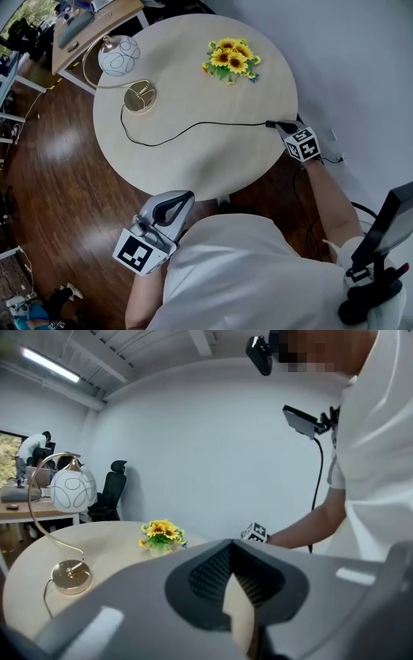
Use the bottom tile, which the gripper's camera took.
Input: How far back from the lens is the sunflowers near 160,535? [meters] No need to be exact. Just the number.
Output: 0.51
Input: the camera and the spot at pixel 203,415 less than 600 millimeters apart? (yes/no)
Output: no
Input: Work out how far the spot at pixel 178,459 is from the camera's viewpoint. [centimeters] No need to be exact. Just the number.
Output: 115
